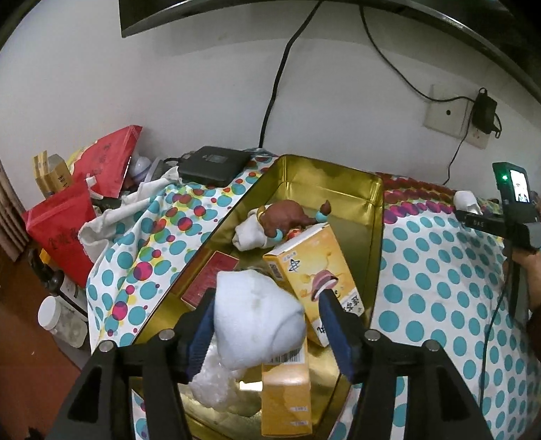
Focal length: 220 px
**If you stretched a string from the black box at (213, 163) straight to the yellow carton at (311, 268), how long would it be?**
286 millimetres

**If you stretched a string from point (160, 347) straight to point (310, 206), how long would it be?**
265 millimetres

**If you stretched a string from the crumpled plastic bag at (213, 382) straight to the brown toy at (287, 216), how long would it be?**
154 millimetres

**If you stretched a string from the gold tin at (329, 170) straight to the red box at (209, 279), how long would it be?**
219 millimetres

**If you stretched a string from point (292, 113) straight to the rolled white sock at (255, 319), how long would it be?**
350 millimetres

**If you stretched a string from point (307, 267) straight to point (309, 298), how long would it be?**
22 millimetres

**What depth would a depth sensor at the camera report for point (200, 325)?**
81 millimetres

**The rolled white sock at (255, 319) is how far from the camera?**
99 millimetres

